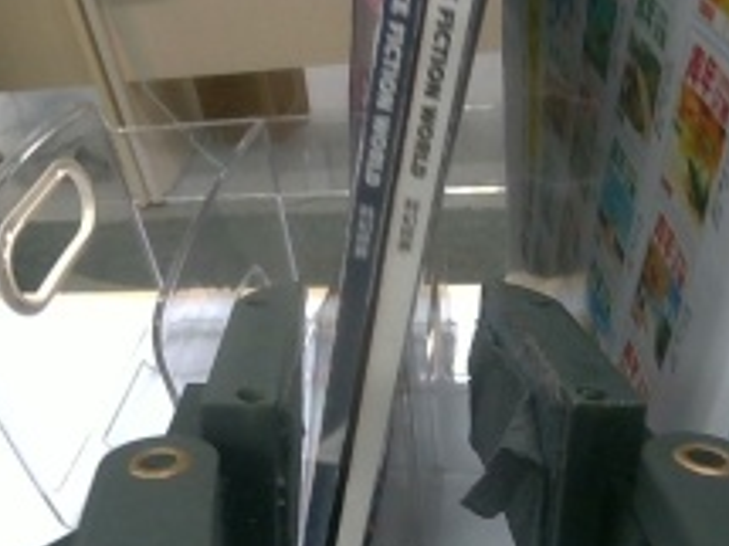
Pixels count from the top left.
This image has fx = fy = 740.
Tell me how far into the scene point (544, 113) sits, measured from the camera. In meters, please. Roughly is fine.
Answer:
roughly 0.25 m
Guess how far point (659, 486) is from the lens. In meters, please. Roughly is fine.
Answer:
roughly 0.07 m
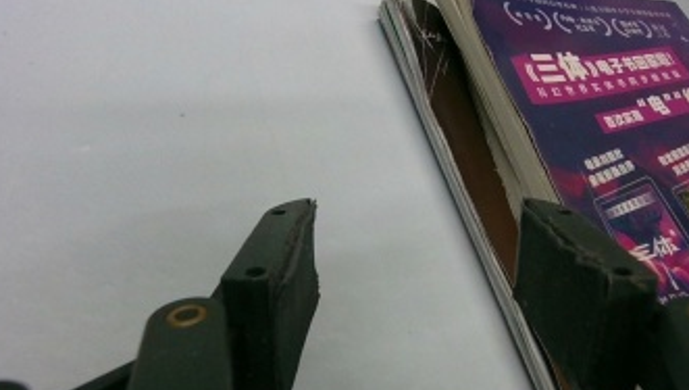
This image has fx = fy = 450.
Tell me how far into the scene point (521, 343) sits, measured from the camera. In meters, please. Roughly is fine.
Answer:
roughly 0.14 m
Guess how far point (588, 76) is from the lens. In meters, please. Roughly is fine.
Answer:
roughly 0.20 m
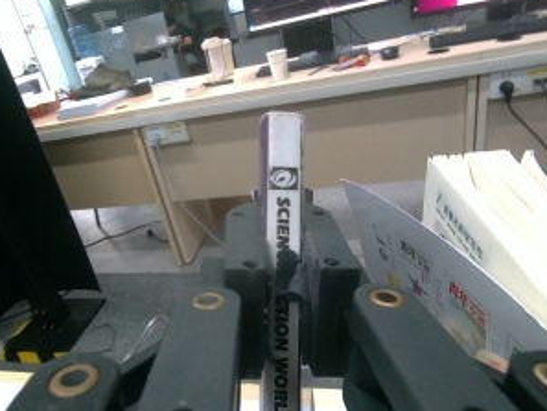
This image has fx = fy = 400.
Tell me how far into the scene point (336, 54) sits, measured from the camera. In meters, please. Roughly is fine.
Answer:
roughly 1.63 m
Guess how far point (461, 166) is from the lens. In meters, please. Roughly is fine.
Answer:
roughly 0.20 m
